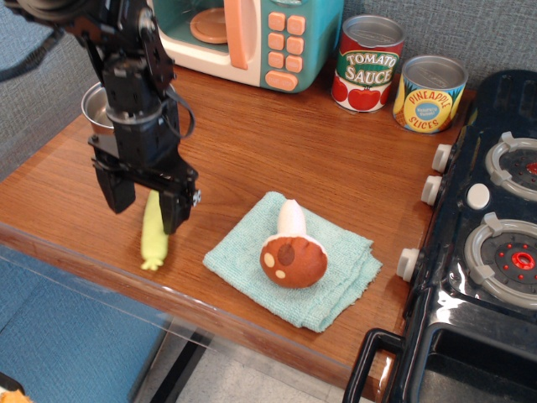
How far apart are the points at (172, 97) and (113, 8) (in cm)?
10.4
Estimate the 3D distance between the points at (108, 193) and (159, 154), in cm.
6.7
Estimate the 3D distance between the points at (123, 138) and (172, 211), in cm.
6.7
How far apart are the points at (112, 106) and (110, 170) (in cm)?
7.0
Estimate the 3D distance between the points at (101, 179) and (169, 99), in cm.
9.4
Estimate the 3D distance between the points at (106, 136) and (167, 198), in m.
0.077
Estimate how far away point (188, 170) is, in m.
0.387
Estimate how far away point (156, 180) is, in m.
0.405
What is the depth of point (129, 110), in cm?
36.0
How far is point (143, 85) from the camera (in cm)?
34.7
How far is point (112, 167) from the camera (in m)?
0.416
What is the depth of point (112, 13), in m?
0.289
